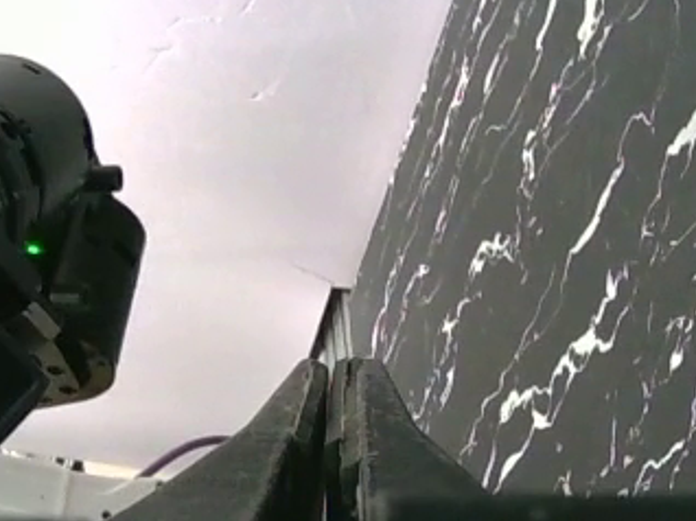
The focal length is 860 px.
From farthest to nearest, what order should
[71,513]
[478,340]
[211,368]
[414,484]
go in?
1. [211,368]
2. [71,513]
3. [478,340]
4. [414,484]

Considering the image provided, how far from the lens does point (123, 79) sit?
2.324ft

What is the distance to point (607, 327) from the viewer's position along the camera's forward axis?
0.334 metres

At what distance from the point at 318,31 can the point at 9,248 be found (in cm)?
53.2

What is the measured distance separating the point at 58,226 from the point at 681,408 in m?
0.220

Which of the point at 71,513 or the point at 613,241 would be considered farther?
the point at 71,513

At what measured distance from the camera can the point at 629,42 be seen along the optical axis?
367mm

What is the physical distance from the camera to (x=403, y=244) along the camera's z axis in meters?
0.650

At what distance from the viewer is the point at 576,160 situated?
0.392 m

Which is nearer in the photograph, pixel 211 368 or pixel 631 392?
pixel 631 392

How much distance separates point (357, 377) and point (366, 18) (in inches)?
23.79

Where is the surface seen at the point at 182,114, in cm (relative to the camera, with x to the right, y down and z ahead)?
(-13.7, -12.1, 72.7)

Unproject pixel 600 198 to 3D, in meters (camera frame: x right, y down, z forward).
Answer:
(0.108, -0.026, 0.363)

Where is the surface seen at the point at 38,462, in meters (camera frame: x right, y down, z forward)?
(-0.182, 0.119, 0.509)

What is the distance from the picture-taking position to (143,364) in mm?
859

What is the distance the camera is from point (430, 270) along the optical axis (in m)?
0.573

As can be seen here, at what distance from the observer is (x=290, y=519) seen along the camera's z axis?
8.0 centimetres

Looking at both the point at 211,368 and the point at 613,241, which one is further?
the point at 211,368

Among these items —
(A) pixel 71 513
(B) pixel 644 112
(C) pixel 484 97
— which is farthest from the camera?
(C) pixel 484 97

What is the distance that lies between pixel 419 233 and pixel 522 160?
0.166 meters

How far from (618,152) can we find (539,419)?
4.71 inches

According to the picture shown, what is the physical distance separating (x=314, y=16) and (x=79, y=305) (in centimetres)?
44.5

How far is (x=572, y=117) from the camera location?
408 mm
